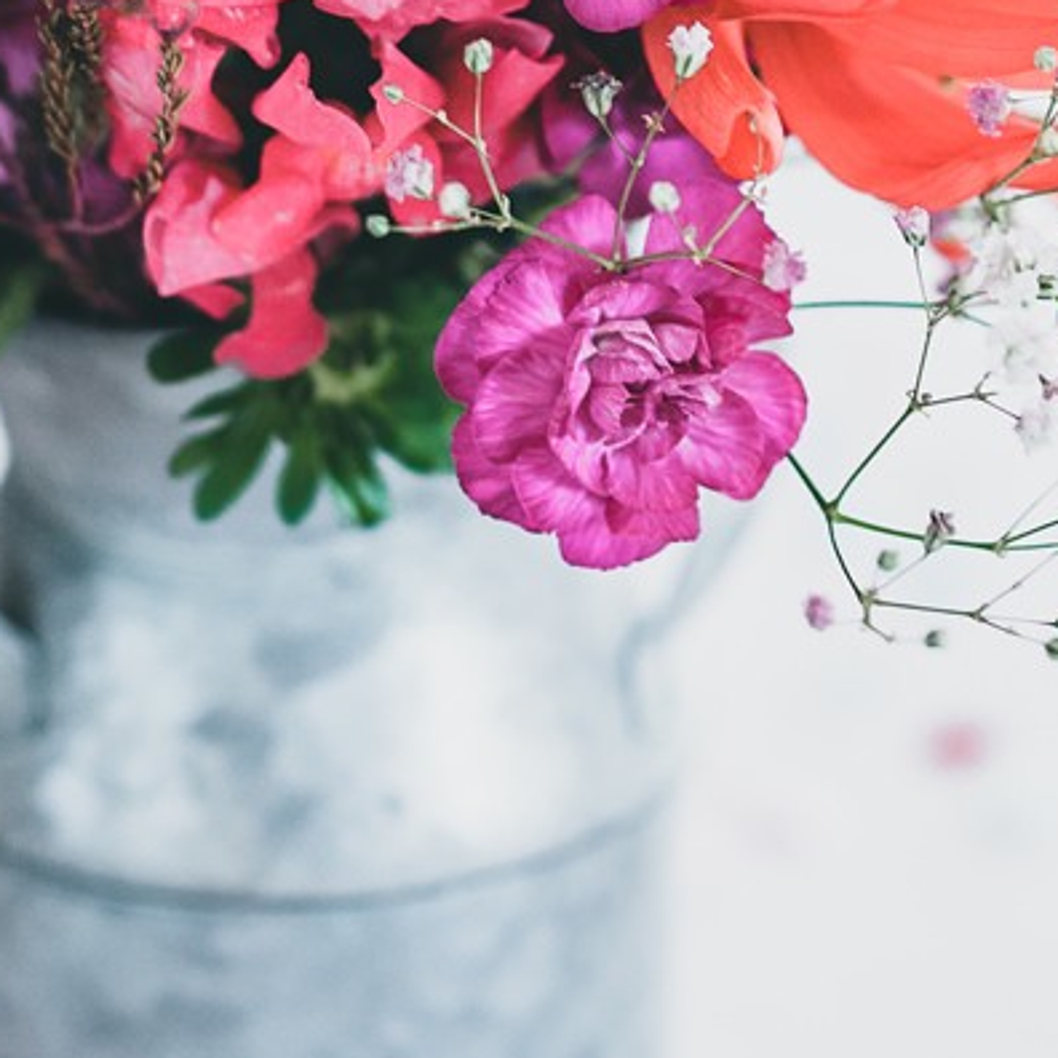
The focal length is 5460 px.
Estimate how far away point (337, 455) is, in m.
0.799
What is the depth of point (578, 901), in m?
0.862
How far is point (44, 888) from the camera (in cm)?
84.3
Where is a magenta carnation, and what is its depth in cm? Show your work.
Pixel: (626, 367)
Edge pixels: (530, 533), (725, 180)
Span in the image = sqrt((725 - 530)^2 + (533 - 180)^2) = 403 px
True span: about 5.2 cm
Depth = focal length * true span / span in the image = 5460 * 5.2 / 403 = 70.5 cm
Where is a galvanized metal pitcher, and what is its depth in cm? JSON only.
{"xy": [281, 1037], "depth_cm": 84.0}
